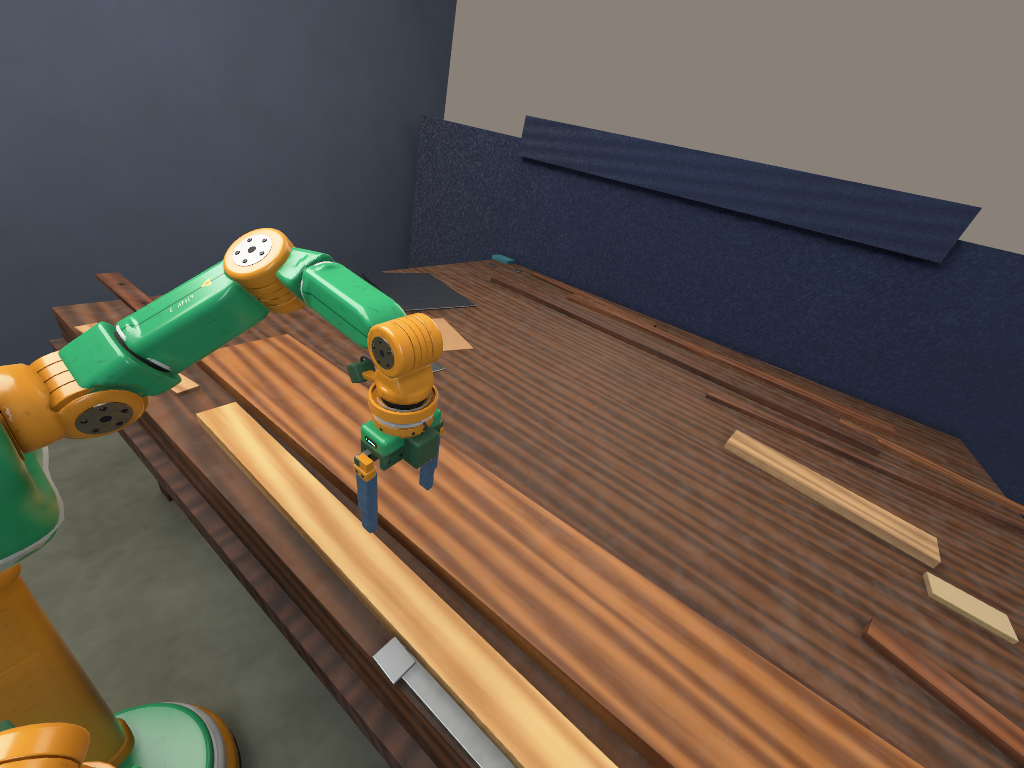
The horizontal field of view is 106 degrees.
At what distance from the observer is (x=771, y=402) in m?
1.63

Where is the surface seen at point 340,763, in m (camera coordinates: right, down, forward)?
(-0.451, 0.997, 1.023)

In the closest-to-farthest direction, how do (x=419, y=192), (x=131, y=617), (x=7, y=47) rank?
(x=131, y=617) < (x=7, y=47) < (x=419, y=192)

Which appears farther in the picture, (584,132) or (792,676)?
(584,132)

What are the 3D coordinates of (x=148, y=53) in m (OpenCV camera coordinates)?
(-1.672, -1.520, 1.790)

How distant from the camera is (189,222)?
2.19 meters

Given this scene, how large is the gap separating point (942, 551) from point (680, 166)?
6.235ft

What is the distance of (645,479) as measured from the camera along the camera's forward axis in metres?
1.06

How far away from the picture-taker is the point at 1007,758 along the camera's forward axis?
644 mm

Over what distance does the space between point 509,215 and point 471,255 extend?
17.95 inches

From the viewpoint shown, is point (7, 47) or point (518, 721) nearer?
point (518, 721)

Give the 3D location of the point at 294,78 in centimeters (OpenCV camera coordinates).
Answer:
(-127.7, -179.3, 228.5)

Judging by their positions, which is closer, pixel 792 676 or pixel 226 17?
pixel 792 676

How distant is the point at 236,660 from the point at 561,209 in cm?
264.5

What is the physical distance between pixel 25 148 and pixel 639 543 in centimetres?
279.3

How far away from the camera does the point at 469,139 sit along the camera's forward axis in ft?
8.97

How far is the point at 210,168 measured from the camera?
7.073 ft

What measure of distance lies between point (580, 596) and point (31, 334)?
279.6 centimetres

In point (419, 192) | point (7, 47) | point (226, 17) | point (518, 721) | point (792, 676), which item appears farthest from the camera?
point (419, 192)

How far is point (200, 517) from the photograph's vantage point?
0.80 m

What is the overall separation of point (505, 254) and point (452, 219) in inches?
21.84

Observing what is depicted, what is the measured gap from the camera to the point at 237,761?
0.92 m

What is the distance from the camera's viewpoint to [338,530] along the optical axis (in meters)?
0.70
